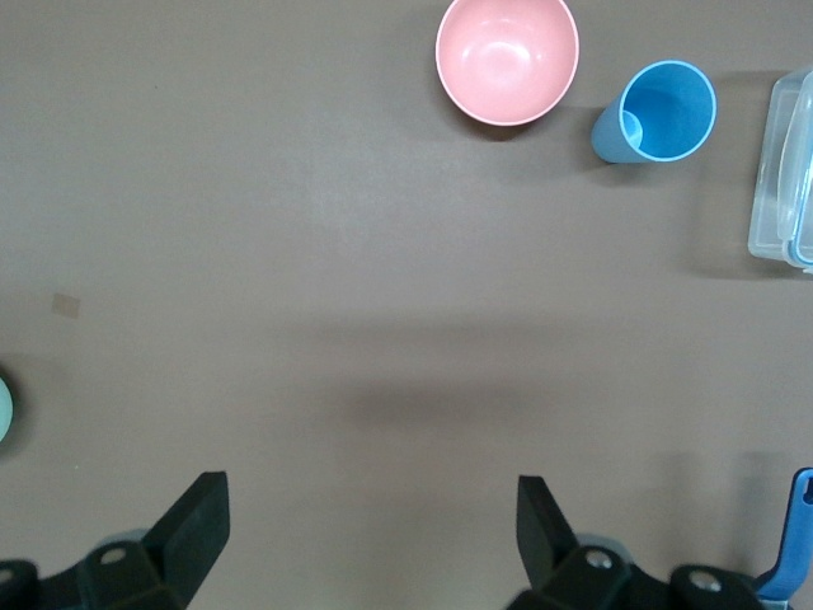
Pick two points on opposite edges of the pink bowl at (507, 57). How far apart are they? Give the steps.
Real span: about 13.4 cm
Opposite edges: (436, 63), (577, 63)
Apparent span = 577 - 436 = 141 px
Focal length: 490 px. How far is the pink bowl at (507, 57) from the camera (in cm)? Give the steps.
Distance = focal length * real span / apparent span = 490 * 13.4 / 141 = 46.6 cm
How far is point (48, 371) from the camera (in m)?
0.562
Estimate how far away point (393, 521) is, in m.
0.585
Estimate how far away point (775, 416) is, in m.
0.565
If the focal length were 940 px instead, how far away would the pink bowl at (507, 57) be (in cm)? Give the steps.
Distance = focal length * real span / apparent span = 940 * 13.4 / 141 = 89.3 cm
